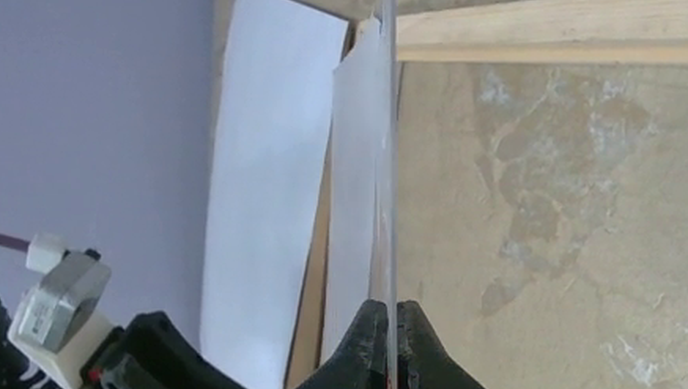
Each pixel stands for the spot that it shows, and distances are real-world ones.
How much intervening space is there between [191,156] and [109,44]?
15.1 centimetres

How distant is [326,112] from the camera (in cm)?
46.3

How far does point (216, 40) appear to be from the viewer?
2.566 feet

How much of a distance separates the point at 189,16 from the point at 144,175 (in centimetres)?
19.6

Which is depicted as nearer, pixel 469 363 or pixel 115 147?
pixel 469 363

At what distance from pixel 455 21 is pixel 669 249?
14.9 centimetres

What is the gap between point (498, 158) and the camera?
0.952 feet

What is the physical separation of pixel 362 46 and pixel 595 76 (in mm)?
179

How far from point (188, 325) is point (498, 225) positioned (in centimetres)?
59.5

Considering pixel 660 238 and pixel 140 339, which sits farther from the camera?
pixel 140 339

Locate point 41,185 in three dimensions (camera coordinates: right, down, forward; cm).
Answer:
(-32.3, -0.9, 76.3)

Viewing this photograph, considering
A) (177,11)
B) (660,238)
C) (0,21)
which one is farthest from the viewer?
(177,11)

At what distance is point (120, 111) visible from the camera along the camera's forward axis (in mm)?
800

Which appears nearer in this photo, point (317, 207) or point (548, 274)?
point (548, 274)

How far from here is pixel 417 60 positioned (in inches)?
14.20

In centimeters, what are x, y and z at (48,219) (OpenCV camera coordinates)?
(-31.8, 2.9, 76.3)

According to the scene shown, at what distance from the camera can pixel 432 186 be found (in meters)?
0.339

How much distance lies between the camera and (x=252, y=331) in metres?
0.599

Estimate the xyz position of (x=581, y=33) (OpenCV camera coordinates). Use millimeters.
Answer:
(79, -53, 224)

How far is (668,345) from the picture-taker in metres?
0.203

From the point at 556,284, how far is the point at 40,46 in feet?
2.258

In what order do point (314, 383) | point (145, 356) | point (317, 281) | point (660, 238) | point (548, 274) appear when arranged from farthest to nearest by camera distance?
point (317, 281)
point (145, 356)
point (548, 274)
point (660, 238)
point (314, 383)

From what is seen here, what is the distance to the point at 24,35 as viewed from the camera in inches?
30.29
